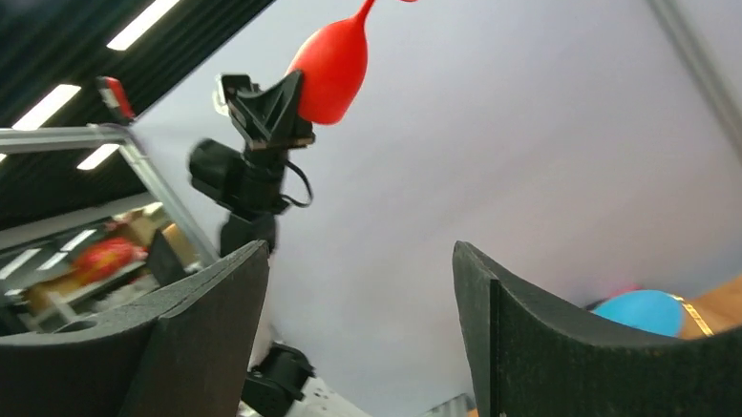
Q: How far are the fingers' ends from the red goblet? A rough figure will do. Reply in plain English.
A: Straight-line range from the fingertips to the red goblet: 32 cm.
